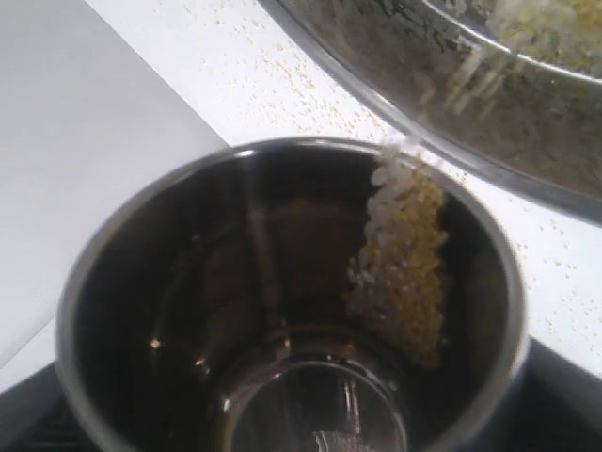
Q1. How much distance separates the camera from the point at (473, 97)? In mm, please. Answer in JSON.
A1. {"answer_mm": 135}

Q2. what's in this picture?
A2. It's a close-up looking into a shiny metal cup with yellowish grains along one side, next to a larger metal container.

Q3. What's the depth of pixel (517, 218) in this frame? In mm, please. Answer in JSON.
A3. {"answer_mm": 229}

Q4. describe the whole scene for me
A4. A dark, shiny metal cup fills much of the view, with a clump of pale and yellow grains along its inner right side. Part of a bigger round metal container with similar grains is at the top right. Small grains are scattered over the white surface around them.

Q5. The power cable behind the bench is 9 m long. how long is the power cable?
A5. The power cable is 9 m long.

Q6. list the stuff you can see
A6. A metal cup, part of a larger round metal container, yellowish grains and a pale surface.

Q7. How far does the camera sit from pixel (287, 192)? In mm, please. Answer in JSON.
A7. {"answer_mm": 110}

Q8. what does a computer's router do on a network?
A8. Forwards data between networks

